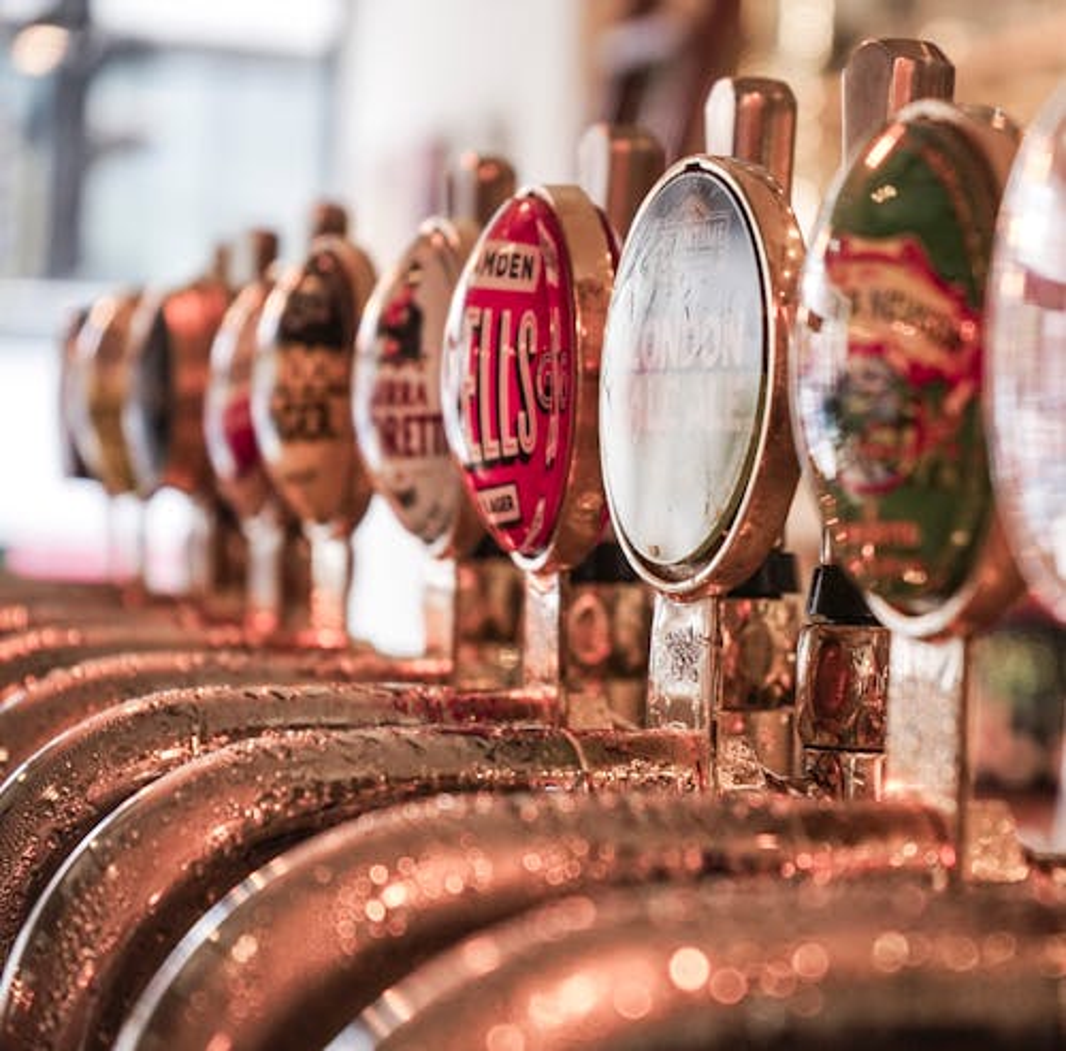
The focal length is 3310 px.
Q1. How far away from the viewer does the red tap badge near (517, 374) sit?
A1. Around 35.7 inches

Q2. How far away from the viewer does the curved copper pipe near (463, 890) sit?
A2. Around 26.2 inches

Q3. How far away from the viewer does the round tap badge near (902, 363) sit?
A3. Around 27.7 inches

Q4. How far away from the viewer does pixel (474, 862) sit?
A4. Around 26.3 inches

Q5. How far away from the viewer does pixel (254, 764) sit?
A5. Around 29.8 inches

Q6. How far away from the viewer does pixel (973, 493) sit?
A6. Around 27.2 inches

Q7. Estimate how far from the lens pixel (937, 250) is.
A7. Around 27.6 inches

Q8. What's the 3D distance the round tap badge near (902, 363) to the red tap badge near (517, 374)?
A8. Around 8.6 inches

